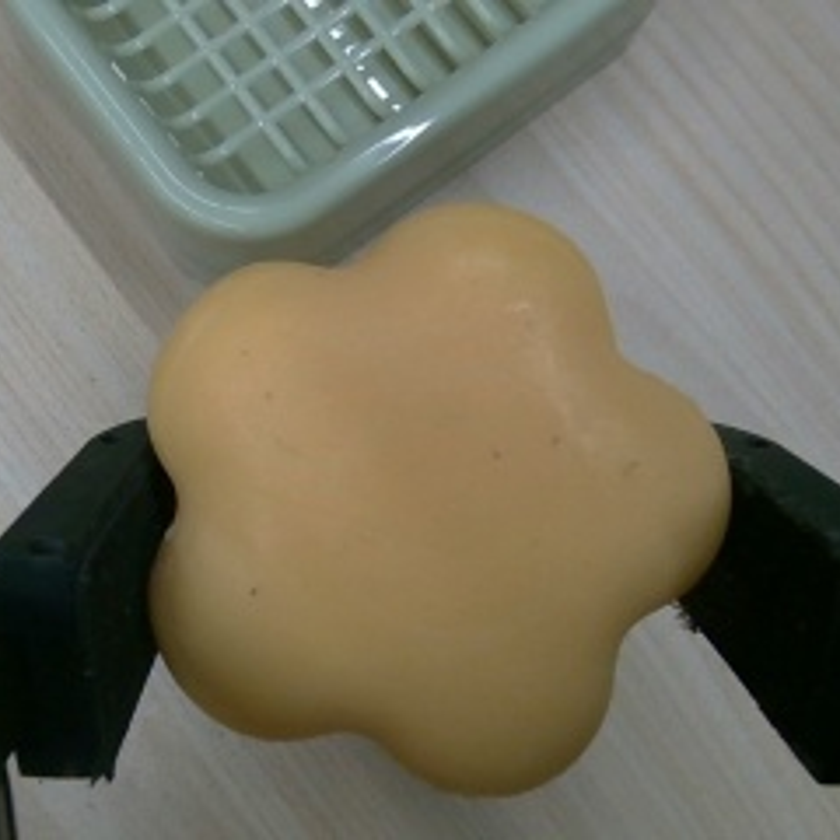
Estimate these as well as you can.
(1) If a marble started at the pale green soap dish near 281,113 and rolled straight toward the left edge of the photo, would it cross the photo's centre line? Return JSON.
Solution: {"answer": "no"}
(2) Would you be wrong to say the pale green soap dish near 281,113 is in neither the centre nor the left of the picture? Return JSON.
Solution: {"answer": "yes"}
